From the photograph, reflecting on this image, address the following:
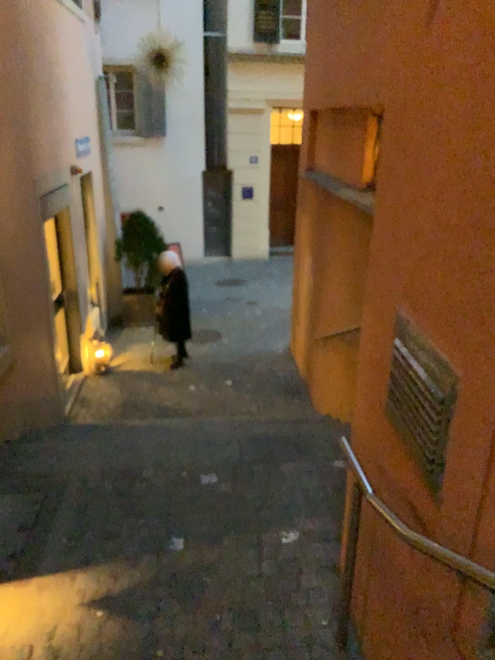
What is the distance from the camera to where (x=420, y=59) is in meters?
1.61

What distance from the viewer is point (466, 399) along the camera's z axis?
129 centimetres

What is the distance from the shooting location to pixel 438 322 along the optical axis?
4.75 ft

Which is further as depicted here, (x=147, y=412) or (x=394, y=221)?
(x=147, y=412)

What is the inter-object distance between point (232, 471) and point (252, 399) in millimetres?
1128

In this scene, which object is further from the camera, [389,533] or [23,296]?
[23,296]

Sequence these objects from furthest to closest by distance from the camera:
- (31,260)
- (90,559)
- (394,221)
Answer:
(31,260), (90,559), (394,221)

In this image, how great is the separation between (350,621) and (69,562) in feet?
4.56

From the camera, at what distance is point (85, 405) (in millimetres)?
4543

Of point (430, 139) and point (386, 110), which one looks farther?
point (386, 110)

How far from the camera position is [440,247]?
145 centimetres

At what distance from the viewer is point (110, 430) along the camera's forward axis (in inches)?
160

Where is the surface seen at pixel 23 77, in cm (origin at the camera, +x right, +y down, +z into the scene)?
(-182, -201, 453)

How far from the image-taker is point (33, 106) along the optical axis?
15.7 feet

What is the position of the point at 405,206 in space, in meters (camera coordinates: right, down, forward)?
(0.50, -0.36, 1.74)

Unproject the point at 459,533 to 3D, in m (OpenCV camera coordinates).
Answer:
(0.52, 0.52, 1.36)

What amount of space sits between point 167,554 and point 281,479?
35.9 inches

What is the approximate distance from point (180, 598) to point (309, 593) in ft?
1.93

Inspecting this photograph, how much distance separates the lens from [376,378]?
2.10m

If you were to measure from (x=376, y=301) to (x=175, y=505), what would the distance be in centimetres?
182

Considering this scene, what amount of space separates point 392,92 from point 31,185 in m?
3.73

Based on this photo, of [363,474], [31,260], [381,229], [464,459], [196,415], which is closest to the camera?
[464,459]

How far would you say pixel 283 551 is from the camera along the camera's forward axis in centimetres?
281
